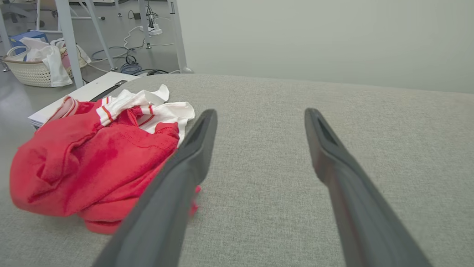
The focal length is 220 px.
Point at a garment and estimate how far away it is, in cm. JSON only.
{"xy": [89, 162], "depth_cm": 21.6}
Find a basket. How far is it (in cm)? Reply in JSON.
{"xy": [30, 71], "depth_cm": 105.0}
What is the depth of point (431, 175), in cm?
25.8
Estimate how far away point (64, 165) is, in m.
0.178
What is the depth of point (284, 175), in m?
0.259
